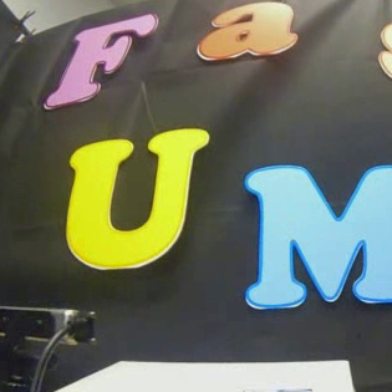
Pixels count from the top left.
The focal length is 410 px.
- depth reading for pixel (331, 235): 70.1 centimeters
- distance from camera to pixel (227, 358): 67.8 centimeters
- distance camera to pixel (171, 182): 81.9 centimeters
- pixel (183, 133) camera range: 85.8 centimeters
